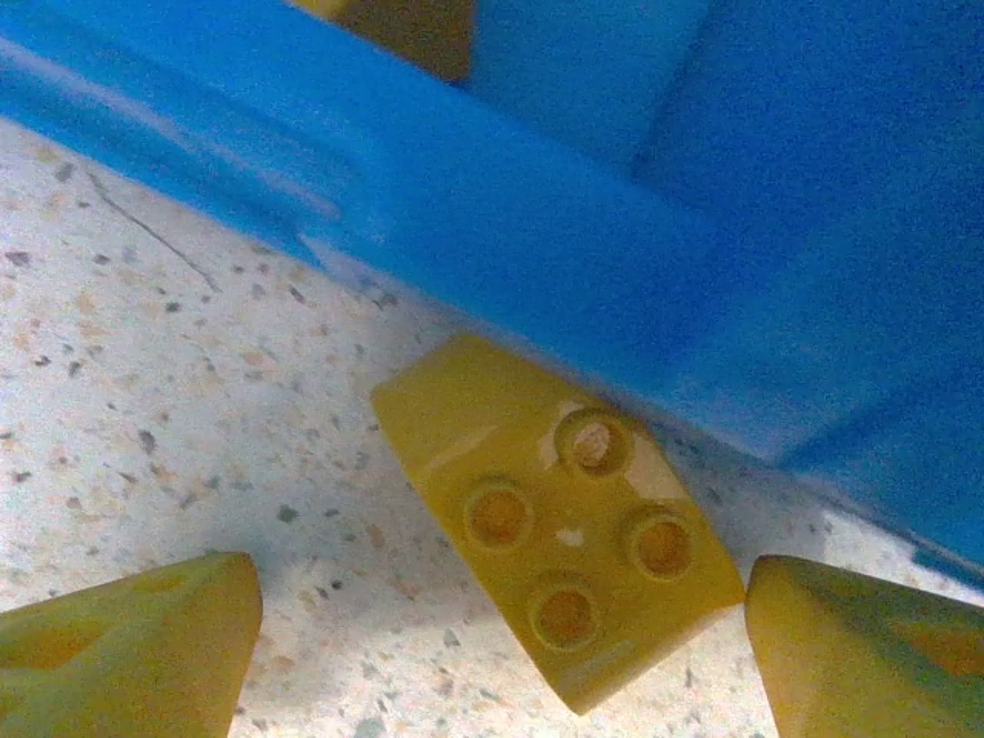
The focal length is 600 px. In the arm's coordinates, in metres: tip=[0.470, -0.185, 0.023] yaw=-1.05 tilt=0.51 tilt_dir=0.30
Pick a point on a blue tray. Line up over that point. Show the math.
Blue tray: pixel (615, 229)
Where the gripper would land: (500, 587)
Offset right in the picture ≈ 0.003 m
Offset up in the picture ≈ 0.044 m
Picture right, in the arm's axes = (cos(yaw), sin(yaw)) = (cos(-1.05), sin(-1.05)) = (0.498, -0.867)
Picture up, in the arm's axes = (-sin(yaw), cos(yaw)) = (0.867, 0.498)
Move = offset right × picture right + offset up × picture up = 0.003 × (0.498, -0.867) + 0.044 × (0.867, 0.498) = (0.040, 0.019) m
Goal = tip + move = (0.470, -0.185) + (0.040, 0.019) = (0.510, -0.166) m
Length of the move = √(0.040² + 0.019²) = 0.044 m
Lined up before moving (within 0.02 m)? 0.044 ≥ 0.02, so no
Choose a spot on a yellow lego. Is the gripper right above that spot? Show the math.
Yellow lego: pixel (563, 546)
Where the gripper would land: (500, 587)
Offset right in the picture ≈ 0.008 m
Offset up in the picture ≈ 0.009 m
Picture right, in the arm's axes = (cos(yaw), sin(yaw)) = (cos(-1.05), sin(-1.05)) = (0.498, -0.867)
Picture up, in the arm's axes = (-sin(yaw), cos(yaw)) = (0.867, 0.498)
Move = offset right × picture right + offset up × picture up = 0.008 × (0.498, -0.867) + 0.009 × (0.867, 0.498) = (0.012, -0.002) m
Goal = tip + move = (0.470, -0.185) + (0.012, -0.002) = (0.482, -0.187) m
Length of the move = √(0.012² + (-0.002)²) = 0.012 m
Lined up (within 0.02 m)? 0.012 < 0.02, so yes
